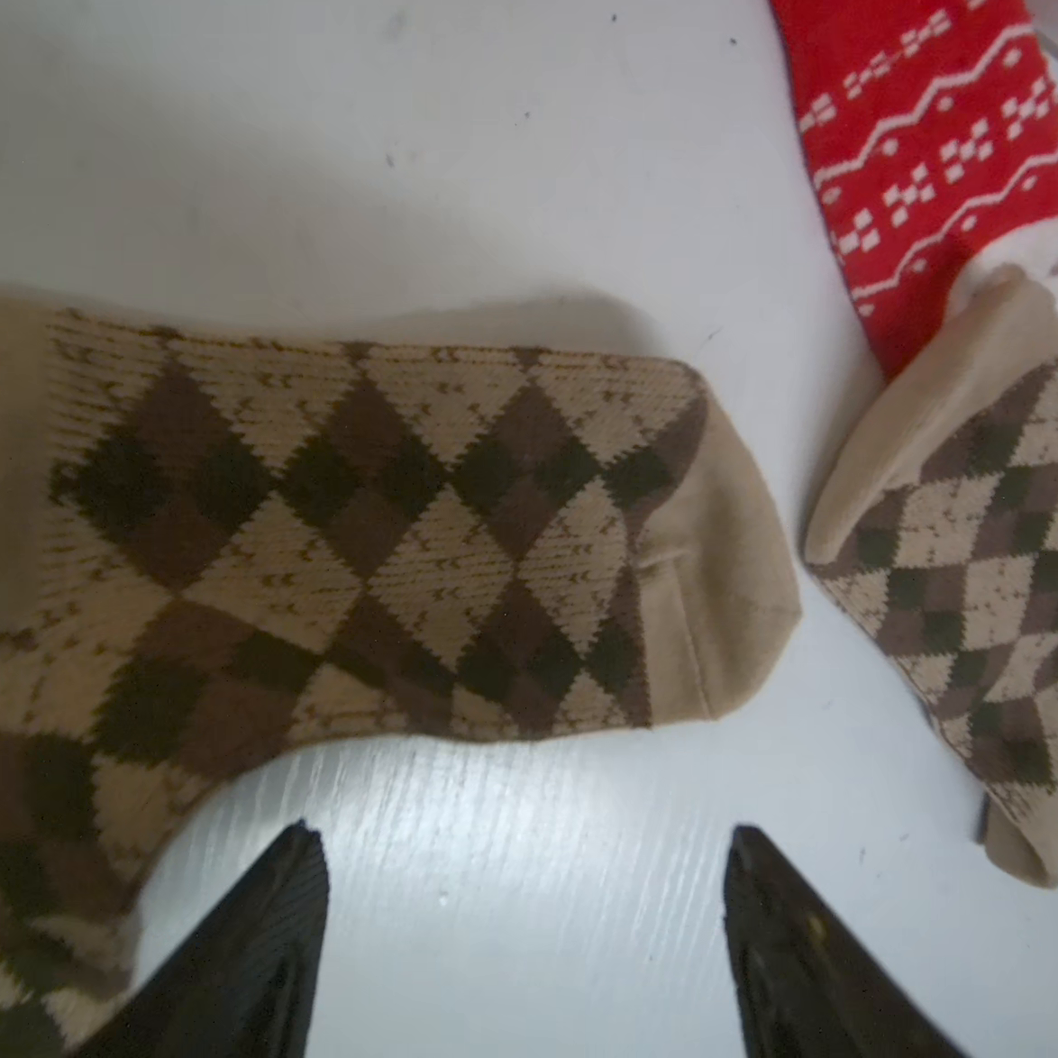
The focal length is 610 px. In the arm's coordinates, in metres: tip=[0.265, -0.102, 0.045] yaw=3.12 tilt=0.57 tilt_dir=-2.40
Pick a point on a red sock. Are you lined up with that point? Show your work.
Red sock: at (951, 181)
Where the gripper would land: (455, 757)
Error right in the picture ≈ 0.114 m
Error up in the picture ≈ 0.117 m
Picture right, in the arm's axes = (cos(yaw), sin(yaw)) = (cos(3.12), sin(3.12)) = (-1.000, 0.022)
Picture up, in the arm's axes = (-sin(yaw), cos(yaw)) = (-0.022, -1.000)
Move = error right · picture right + error up · picture up = 0.114 · (-1.000, 0.022) + 0.117 · (-0.022, -1.000) = (-0.117, -0.114) m
New position = tip + move = (0.265, -0.102) + (-0.117, -0.114) = (0.148, -0.216) m
Distance to move = √((-0.117)² + (-0.114)²) = 0.163 m
Lined up (within 0.02 m)? 0.163 ≥ 0.02, so no
